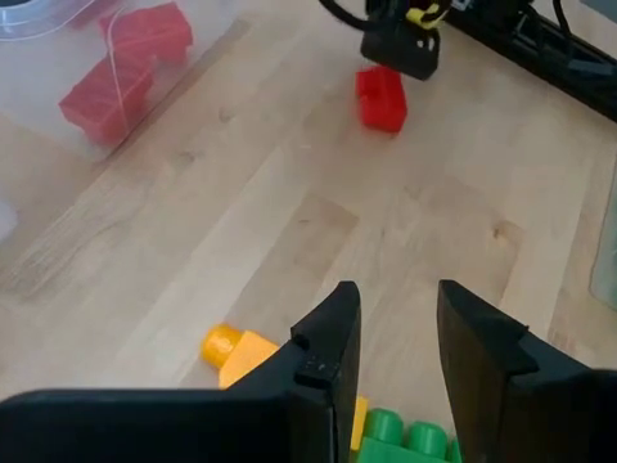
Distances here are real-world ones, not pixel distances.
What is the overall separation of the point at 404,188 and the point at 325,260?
4.09 inches

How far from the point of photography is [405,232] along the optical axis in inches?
14.02

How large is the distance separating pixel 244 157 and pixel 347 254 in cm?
12.0

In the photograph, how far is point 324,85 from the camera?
16.00 inches

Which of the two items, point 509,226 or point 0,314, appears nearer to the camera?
point 0,314

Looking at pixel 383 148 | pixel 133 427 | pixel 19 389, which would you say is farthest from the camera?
pixel 383 148

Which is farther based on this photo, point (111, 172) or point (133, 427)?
point (111, 172)

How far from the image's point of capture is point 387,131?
393 mm

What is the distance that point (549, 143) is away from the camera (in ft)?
1.402

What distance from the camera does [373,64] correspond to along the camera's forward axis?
42.8 centimetres

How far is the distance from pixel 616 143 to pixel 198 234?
0.465 metres

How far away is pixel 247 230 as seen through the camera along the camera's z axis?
1.097 ft

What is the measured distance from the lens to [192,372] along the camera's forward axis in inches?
11.30

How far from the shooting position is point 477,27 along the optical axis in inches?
18.21

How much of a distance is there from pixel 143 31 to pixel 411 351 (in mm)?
300

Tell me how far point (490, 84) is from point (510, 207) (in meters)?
0.155

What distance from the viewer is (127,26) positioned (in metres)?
0.275

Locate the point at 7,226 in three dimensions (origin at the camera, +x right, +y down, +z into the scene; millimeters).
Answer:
(-209, -3, 307)

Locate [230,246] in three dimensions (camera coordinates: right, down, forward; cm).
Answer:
(-5.9, 1.1, 32.7)

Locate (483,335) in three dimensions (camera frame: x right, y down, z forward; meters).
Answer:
(0.031, 0.019, 0.072)

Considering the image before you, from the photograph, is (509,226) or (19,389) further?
(509,226)

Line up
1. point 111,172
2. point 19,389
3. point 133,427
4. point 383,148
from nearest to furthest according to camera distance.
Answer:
point 133,427
point 19,389
point 111,172
point 383,148

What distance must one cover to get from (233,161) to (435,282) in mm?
197
